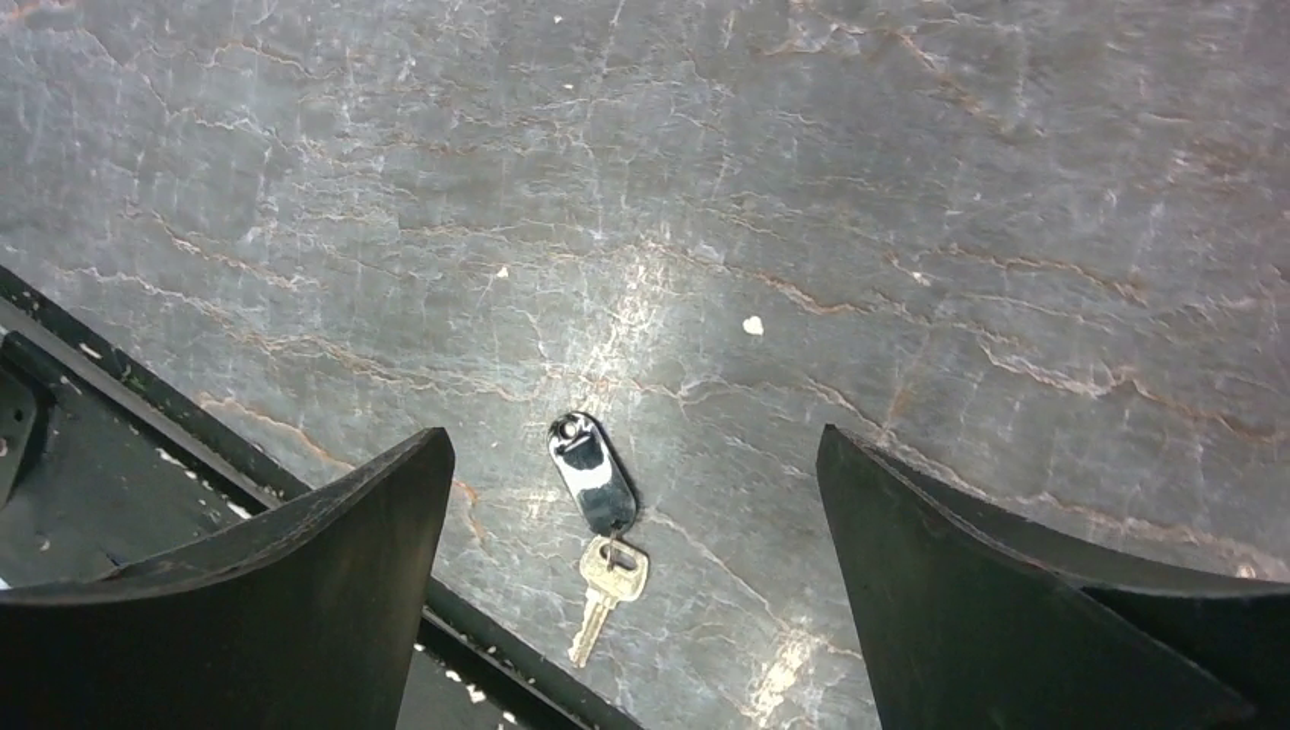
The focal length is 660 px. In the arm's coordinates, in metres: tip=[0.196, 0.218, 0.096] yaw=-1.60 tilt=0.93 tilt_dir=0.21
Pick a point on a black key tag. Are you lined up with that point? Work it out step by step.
Black key tag: pixel (594, 478)
Spot straight below the gripper: (709, 417)
Gap right in the image ~ -0.042 m
Gap up in the image ~ -0.023 m
Image right, in the arm's axes = (cos(yaw), sin(yaw)) = (cos(-1.60), sin(-1.60)) = (-0.029, -1.000)
Image up, in the arm's axes = (-sin(yaw), cos(yaw)) = (1.000, -0.029)
Move = gap right * image right + gap up * image up = -0.042 * (-0.029, -1.000) + (-0.023) * (1.000, -0.029) = (-0.022, 0.043) m
Target = tip + move = (0.196, 0.218) + (-0.022, 0.043) = (0.174, 0.261) m
Distance to move = sqrt((-0.022)**2 + 0.043**2) = 0.048 m
Lined up (within 0.02 m)? 0.048 >= 0.02, so no
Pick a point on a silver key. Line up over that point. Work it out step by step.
Silver key: pixel (615, 574)
Spot straight below the gripper: (709, 417)
Gap right in the image ~ -0.035 m
Gap up in the image ~ -0.058 m
Image right, in the arm's axes = (cos(yaw), sin(yaw)) = (cos(-1.60), sin(-1.60)) = (-0.029, -1.000)
Image up, in the arm's axes = (-sin(yaw), cos(yaw)) = (1.000, -0.029)
Move = gap right * image right + gap up * image up = -0.035 * (-0.029, -1.000) + (-0.058) * (1.000, -0.029) = (-0.057, 0.037) m
Target = tip + move = (0.196, 0.218) + (-0.057, 0.037) = (0.139, 0.255) m
Distance to move = sqrt((-0.057)**2 + 0.037**2) = 0.068 m
Lined up to begin with (within 0.02 m)? 0.068 >= 0.02, so no
